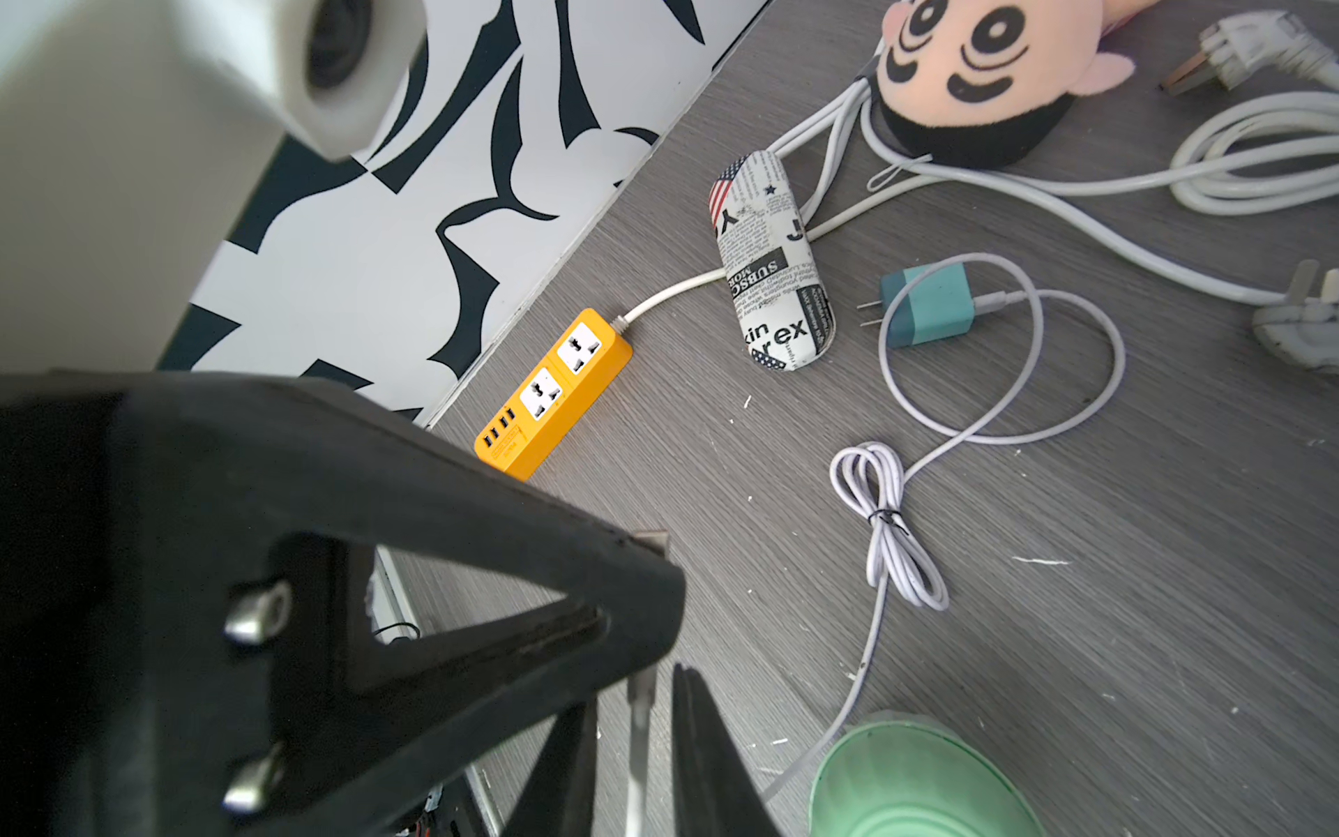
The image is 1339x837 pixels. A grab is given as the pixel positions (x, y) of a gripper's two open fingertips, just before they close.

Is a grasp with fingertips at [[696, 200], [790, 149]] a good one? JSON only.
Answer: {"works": false, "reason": "slips"}

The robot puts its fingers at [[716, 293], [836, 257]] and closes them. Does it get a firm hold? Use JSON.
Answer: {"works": true}

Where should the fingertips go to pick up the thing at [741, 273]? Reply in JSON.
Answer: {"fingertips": [[719, 292], [825, 244]]}

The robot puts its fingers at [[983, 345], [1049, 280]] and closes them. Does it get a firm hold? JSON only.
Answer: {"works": true}

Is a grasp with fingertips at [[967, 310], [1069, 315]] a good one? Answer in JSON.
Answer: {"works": false, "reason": "finger_hits_object"}

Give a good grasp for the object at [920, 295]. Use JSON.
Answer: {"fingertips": [[919, 370], [971, 250]]}

